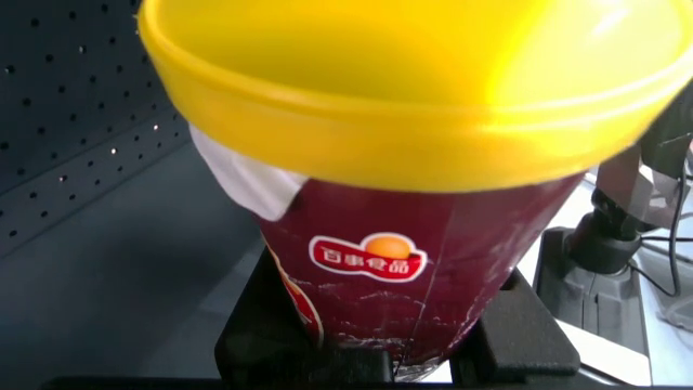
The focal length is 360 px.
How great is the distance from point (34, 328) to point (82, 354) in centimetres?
3.8

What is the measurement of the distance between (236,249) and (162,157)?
0.14 metres

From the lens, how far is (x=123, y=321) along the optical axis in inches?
10.25

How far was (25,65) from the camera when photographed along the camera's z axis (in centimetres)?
23.3

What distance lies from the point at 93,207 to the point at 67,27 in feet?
0.48

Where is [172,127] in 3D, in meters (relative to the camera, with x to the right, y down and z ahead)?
(-0.190, -0.081, 0.387)

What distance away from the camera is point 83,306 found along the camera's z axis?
259 mm

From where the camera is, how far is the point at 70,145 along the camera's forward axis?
0.29 meters

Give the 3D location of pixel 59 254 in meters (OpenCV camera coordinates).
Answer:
(-0.227, 0.041, 0.279)

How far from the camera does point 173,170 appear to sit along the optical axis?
0.37 metres

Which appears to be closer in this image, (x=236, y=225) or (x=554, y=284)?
(x=236, y=225)

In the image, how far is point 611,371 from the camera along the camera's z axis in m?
0.39

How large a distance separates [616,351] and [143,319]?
0.49 metres

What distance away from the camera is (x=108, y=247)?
0.30 metres

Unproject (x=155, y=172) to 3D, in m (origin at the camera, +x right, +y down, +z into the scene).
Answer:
(-0.196, -0.030, 0.363)

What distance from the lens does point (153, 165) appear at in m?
0.37

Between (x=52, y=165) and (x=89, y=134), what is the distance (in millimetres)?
36

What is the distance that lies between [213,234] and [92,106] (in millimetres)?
144

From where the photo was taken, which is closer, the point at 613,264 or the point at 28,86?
the point at 28,86

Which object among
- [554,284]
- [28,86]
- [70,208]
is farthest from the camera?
[554,284]

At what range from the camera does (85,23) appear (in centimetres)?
25.6

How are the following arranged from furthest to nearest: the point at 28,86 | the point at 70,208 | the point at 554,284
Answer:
the point at 554,284
the point at 70,208
the point at 28,86
